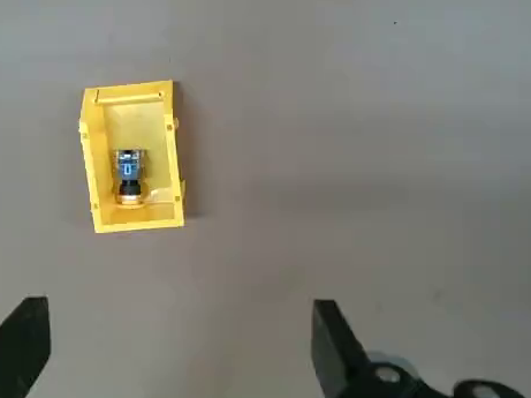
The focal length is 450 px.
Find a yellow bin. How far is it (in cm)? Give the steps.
Location: (124, 117)
Endpoints: (124, 85), (139, 229)
Span in the image = √((139 - 124)² + (229 - 85)²) = 145 px
Actual span ≈ 18.4 cm
Distance from the camera = focal length · actual span / span in the image = 450 · 18.4 / 145 = 57.1 cm
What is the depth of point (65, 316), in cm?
66.7
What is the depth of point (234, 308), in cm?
66.1
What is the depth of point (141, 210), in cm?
58.5
